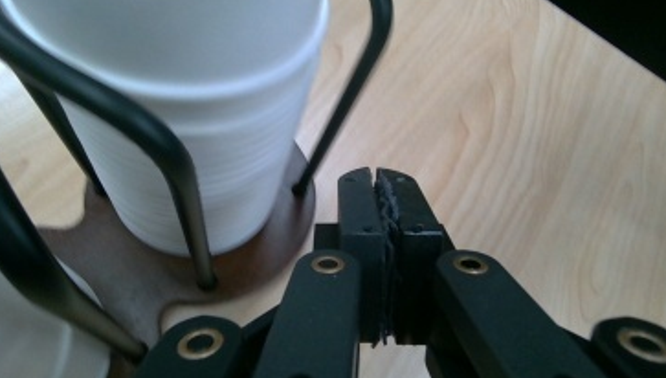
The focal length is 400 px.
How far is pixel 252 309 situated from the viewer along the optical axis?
185 millimetres

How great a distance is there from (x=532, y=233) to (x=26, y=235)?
0.256 m

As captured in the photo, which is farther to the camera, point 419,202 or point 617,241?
point 617,241

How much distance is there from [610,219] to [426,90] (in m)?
0.155

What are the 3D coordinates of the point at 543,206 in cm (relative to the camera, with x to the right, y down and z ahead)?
(13.9, 1.2, 26.1)

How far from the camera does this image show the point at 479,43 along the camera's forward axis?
12.73 inches

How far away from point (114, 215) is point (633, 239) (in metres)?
0.318

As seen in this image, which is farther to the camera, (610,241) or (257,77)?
(610,241)

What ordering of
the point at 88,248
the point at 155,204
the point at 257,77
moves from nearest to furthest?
the point at 257,77 → the point at 155,204 → the point at 88,248

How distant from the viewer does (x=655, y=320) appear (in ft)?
0.799

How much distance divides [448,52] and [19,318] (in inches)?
11.89

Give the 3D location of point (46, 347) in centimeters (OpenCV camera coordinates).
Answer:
(-7.4, 4.1, 10.2)

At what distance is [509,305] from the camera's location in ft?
0.200

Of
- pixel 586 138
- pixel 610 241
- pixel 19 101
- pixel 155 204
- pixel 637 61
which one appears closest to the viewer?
pixel 155 204

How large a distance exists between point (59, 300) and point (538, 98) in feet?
1.090

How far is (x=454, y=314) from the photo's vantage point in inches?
2.55

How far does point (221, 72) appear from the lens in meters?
0.087

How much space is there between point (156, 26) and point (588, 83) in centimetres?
36.8

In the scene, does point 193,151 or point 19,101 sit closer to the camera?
point 193,151

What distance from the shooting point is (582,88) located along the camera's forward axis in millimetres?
333

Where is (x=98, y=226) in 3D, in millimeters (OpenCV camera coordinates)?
(-103, 16, 173)

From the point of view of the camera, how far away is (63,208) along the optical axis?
183 millimetres

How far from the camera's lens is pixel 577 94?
0.327m
